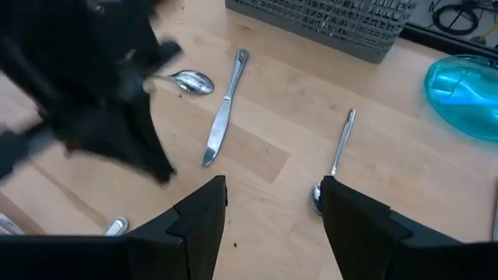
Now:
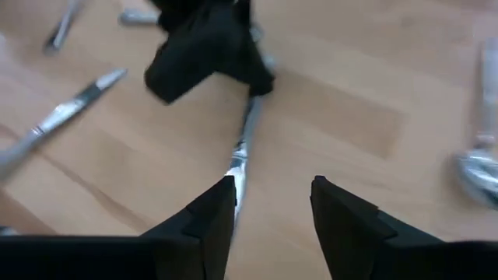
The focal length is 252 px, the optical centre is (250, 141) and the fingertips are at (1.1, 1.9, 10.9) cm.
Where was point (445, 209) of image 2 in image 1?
[302, 220]
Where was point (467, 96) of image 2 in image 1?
[331, 146]
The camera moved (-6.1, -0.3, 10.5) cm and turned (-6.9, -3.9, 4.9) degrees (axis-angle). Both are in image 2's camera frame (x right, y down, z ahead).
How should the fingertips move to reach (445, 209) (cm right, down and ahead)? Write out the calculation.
Same point in image 1: (302, 220)
Lens distortion: small
With the camera's turn undone = (302, 220) rotated by (6.9, 3.9, -4.9) degrees = (324, 183)
Parallax in x = 324 - 445 = -121 px
Pixels from centre = 324 - 250 = 74 px
Depth = (focal length · move right - pixels from centre · move ahead) / parallax = (252 · (-6.1) - 74 · 10.5) / (-121) = (-1537.2 - 777) / (-121) = -2314.2 / (-121) = 19.1 cm
Right of the camera ≈ 15.0 cm
Down from the camera ≈ 5.3 cm
Offset = (right, down, depth) - fingertips = (15.0, 5.3, 19.1) - (1.1, 1.9, 10.9) = (13.9, 3.4, 8.2) cm
Between the fingers? no
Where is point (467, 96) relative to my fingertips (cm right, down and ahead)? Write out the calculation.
Same point in image 1: (331, 146)
Lens distortion: small
With the camera's turn undone = (331, 146) rotated by (6.9, 3.9, -4.9) degrees = (350, 107)
Parallax in x = 350 - 467 = -117 px
Pixels from centre = 350 - 250 = 100 px
Depth = (focal length · move right - pixels from centre · move ahead) / parallax = (252 · (-6.1) - 100 · 10.5) / (-117) = (-1537.2 - 1050) / (-117) = -2587.2 / (-117) = 22.1 cm
Right of the camera ≈ 19.3 cm
Down from the camera ≈ -4.0 cm
Offset = (right, down, depth) - fingertips = (19.3, -4.0, 22.1) - (1.1, 1.9, 10.9) = (18.2, -5.9, 11.2) cm
Between the fingers? no
